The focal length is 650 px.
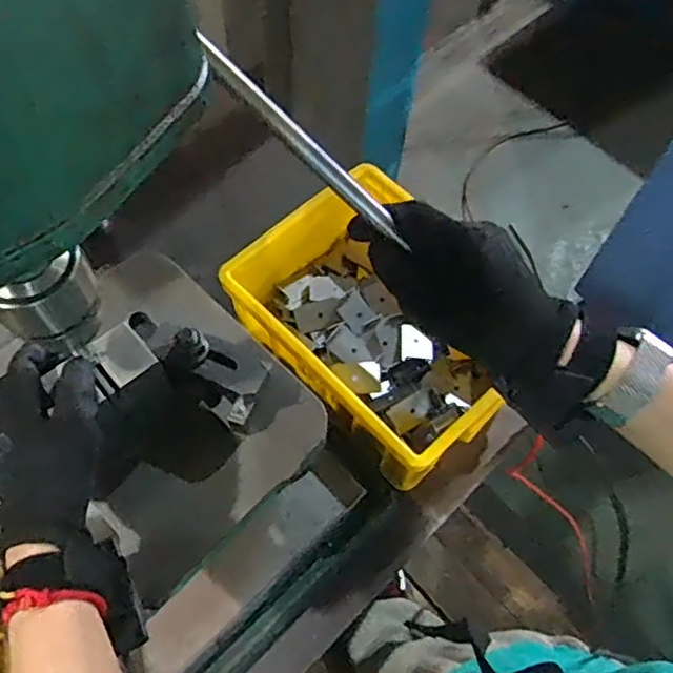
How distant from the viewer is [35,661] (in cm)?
32.3

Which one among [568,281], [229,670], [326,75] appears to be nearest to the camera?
[229,670]

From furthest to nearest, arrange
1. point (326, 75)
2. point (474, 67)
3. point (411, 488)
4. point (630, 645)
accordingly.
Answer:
1. point (474, 67)
2. point (630, 645)
3. point (326, 75)
4. point (411, 488)

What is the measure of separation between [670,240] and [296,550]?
1.17 meters

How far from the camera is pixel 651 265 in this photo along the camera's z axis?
1545 mm

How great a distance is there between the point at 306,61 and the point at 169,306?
0.93 m

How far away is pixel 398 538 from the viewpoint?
770 mm

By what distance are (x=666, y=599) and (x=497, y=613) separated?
438 millimetres

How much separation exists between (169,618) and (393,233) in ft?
1.54

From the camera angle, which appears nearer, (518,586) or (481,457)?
(481,457)

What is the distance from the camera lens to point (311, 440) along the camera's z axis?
524 mm

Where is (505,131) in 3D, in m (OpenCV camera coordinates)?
(0.523, -0.634, 2.028)

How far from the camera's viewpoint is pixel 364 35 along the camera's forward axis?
118.8 centimetres

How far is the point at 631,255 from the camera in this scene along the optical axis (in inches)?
61.59

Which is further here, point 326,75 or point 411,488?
point 326,75

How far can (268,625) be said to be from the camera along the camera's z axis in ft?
2.23

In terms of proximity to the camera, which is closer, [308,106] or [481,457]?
[481,457]

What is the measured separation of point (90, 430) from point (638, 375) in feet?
1.04

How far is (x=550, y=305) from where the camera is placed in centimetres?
36.0

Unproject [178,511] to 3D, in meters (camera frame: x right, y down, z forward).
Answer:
(-0.122, 0.134, 0.503)

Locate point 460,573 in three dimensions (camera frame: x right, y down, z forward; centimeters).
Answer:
(25.2, 48.3, 133.3)

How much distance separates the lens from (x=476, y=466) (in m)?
0.81

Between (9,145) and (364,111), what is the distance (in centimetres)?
120.2
